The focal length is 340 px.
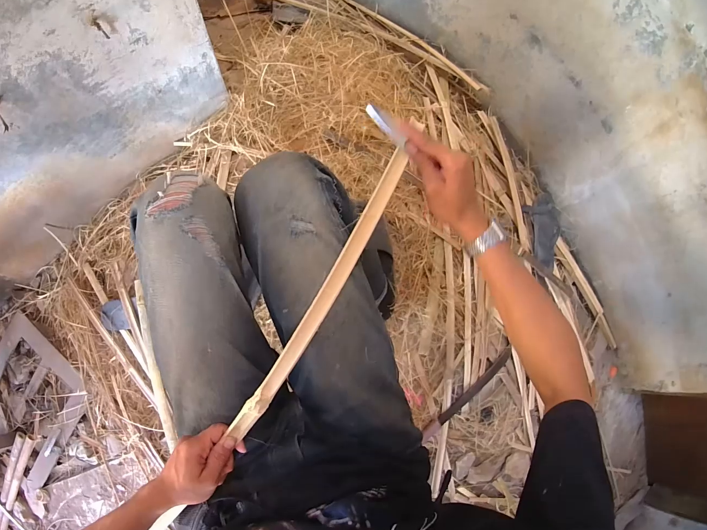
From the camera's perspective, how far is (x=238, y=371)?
1.146 ft

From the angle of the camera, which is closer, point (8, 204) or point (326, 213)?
point (326, 213)

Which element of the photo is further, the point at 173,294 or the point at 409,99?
the point at 409,99

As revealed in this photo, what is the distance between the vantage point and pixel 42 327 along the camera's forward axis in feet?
2.201

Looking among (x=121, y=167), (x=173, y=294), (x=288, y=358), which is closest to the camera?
(x=173, y=294)

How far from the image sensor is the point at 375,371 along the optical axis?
388mm

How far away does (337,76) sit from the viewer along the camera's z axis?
0.852 meters

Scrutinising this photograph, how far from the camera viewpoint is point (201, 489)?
29.1 cm

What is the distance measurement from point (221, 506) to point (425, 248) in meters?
0.714

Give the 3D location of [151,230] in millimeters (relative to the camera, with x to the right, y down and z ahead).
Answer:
(-193, -33, 281)

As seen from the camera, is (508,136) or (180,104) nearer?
(180,104)

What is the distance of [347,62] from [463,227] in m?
0.709

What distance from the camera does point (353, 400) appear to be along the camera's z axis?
379mm

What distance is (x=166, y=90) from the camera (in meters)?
0.595

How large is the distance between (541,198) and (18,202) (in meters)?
1.414

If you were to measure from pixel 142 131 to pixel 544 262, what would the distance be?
3.608 ft

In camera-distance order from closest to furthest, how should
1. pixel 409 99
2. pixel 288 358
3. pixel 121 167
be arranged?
pixel 288 358 → pixel 121 167 → pixel 409 99

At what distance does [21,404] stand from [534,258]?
5.195ft

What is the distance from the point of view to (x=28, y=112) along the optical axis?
35.0cm

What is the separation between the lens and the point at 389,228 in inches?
33.72

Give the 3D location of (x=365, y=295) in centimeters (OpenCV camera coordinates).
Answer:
(1.4, 3.5, 39.0)

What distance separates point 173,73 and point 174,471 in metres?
0.741

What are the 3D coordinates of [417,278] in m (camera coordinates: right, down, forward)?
(0.158, 0.033, 0.825)
